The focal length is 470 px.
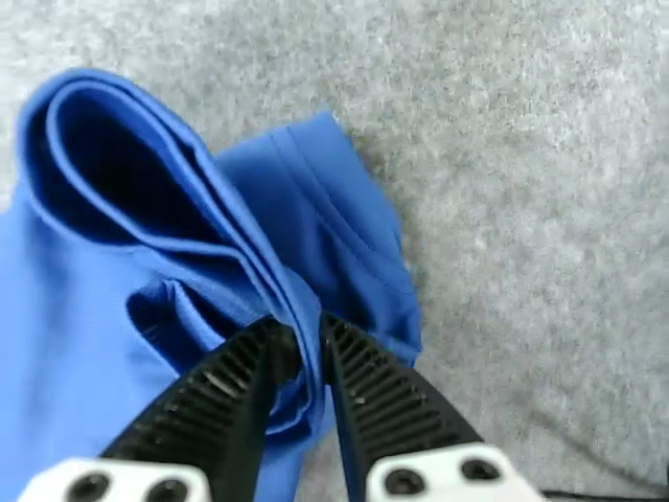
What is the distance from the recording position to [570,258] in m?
0.198

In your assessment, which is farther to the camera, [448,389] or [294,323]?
[448,389]

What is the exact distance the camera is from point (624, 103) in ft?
0.627

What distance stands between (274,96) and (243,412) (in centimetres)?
12.9

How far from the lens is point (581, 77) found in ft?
0.622

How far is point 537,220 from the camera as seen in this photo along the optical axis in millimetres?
195

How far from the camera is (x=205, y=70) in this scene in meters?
0.182

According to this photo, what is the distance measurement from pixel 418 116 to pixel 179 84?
0.093 m

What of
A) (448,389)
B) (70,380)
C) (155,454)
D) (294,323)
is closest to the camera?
(155,454)

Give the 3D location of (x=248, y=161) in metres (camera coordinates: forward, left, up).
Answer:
(0.169, 0.026, 0.030)

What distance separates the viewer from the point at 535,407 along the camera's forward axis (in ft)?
0.669

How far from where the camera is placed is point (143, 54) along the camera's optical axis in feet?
0.591

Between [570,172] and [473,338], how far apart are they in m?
0.078

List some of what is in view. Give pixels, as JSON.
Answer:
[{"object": "blue shirt", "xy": [106, 263]}]

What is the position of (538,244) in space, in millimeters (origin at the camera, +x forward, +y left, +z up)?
(196, -89, 0)

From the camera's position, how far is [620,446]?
0.682 feet

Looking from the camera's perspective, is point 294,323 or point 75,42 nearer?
point 294,323

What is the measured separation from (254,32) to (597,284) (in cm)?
17.2
